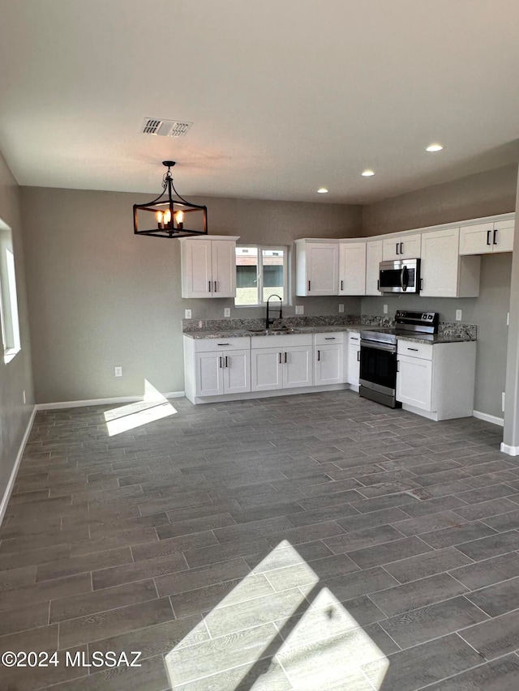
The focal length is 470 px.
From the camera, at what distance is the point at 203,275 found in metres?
6.12

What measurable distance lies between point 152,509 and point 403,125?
3331mm

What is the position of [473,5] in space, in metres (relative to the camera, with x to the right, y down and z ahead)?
(0.92, -1.47, 2.04)

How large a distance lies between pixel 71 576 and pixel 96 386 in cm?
373

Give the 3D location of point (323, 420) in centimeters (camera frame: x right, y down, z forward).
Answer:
(71, 83, 522)

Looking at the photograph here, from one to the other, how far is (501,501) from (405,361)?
232 centimetres

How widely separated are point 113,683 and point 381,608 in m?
1.20

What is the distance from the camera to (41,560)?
263 centimetres

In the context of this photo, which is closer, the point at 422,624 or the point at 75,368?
the point at 422,624

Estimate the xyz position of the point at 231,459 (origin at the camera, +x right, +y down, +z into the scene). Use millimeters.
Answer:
(-245, 999, 4129)

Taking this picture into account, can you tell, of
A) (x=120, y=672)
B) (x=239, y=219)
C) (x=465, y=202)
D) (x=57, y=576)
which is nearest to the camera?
(x=120, y=672)

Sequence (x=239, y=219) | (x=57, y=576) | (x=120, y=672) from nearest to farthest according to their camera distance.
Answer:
(x=120, y=672) < (x=57, y=576) < (x=239, y=219)

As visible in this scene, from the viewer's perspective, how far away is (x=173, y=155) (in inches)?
167

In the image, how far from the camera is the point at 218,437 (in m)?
4.71

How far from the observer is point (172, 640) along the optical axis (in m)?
2.02

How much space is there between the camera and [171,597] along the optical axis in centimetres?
231

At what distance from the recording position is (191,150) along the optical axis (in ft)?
13.5

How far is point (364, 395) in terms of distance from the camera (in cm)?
621

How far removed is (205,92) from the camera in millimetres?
2877

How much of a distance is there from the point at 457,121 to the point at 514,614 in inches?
124

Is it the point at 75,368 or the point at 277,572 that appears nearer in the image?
the point at 277,572

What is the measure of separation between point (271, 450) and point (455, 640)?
96.1 inches

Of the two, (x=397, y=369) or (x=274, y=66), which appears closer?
(x=274, y=66)
